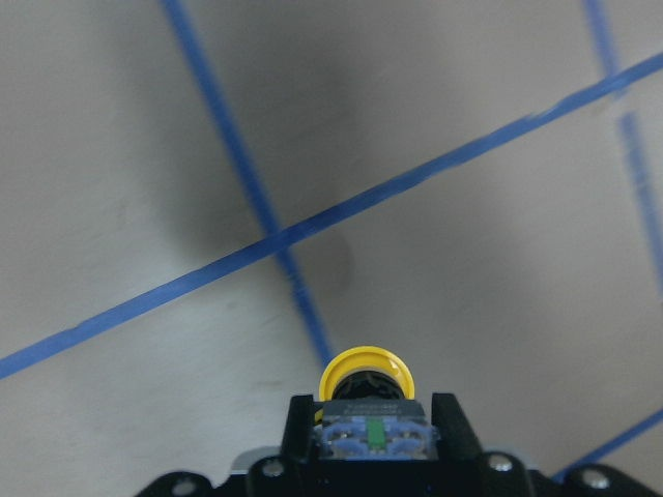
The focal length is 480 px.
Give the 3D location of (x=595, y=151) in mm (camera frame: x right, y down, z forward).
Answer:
(176, -67, 323)

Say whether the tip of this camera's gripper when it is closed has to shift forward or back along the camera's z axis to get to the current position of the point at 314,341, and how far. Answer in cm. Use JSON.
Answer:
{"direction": "forward", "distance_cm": 13.6}

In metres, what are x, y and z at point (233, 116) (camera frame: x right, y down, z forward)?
(-0.057, -0.076, 0.273)

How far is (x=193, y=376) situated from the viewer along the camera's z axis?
0.28 m

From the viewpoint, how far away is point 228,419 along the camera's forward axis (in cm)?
29.0

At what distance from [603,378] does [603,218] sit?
0.377ft

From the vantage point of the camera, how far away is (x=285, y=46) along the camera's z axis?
275 millimetres

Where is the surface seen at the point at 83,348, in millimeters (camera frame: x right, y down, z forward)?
(-140, 55, 268)

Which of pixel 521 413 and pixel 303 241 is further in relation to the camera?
pixel 521 413

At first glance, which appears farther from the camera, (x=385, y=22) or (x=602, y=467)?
(x=385, y=22)

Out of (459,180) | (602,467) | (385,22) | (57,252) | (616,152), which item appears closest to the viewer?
(602,467)

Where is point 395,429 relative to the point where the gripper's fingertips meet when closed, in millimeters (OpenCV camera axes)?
(5, -6, -23)

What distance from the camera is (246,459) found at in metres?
0.29

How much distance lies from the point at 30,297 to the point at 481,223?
269 millimetres

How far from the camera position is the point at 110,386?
0.27 m

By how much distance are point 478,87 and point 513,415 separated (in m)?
0.22

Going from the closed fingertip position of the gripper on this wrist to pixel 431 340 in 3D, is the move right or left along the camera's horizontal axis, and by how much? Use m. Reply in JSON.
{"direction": "right", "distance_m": 0.051}

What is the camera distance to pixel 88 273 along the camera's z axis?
0.27 meters

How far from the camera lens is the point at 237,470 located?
11.8cm

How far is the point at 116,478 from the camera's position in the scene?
27.9 centimetres

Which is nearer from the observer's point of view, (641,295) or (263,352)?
(263,352)

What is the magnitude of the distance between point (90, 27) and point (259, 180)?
0.12m

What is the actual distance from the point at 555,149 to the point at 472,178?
62 mm

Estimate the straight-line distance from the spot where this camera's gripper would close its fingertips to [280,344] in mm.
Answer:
139

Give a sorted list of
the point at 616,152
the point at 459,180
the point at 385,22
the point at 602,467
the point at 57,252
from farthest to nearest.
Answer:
the point at 616,152, the point at 459,180, the point at 385,22, the point at 57,252, the point at 602,467

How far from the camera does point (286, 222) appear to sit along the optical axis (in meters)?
0.28

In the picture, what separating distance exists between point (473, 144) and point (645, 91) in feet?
0.43
